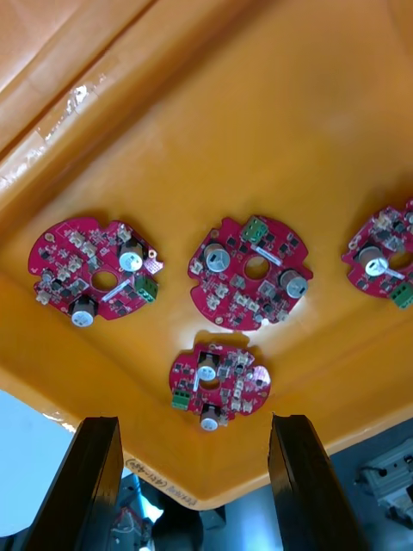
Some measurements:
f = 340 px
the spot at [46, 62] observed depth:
14 centimeters.
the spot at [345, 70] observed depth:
20 centimeters.
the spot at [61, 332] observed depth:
27 centimeters.
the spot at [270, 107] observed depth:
20 centimeters.
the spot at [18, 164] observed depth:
15 centimeters.
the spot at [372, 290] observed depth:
27 centimeters.
